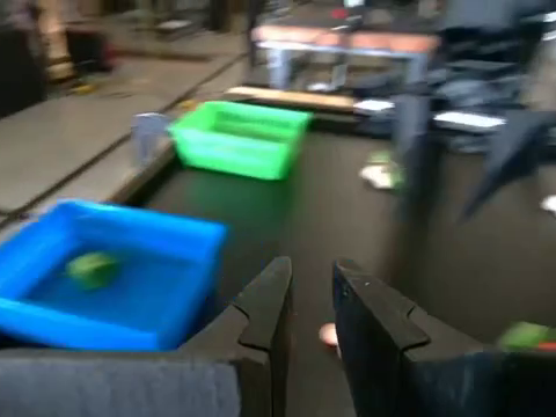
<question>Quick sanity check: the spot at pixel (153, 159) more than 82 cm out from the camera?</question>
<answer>No</answer>
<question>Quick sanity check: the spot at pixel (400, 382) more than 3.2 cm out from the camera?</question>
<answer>Yes</answer>
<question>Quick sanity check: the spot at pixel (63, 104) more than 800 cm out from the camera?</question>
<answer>No</answer>
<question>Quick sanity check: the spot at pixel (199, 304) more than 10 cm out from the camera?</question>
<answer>Yes</answer>
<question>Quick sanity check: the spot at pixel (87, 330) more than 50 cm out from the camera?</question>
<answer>No</answer>
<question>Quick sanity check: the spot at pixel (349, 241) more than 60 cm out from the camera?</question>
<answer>No</answer>
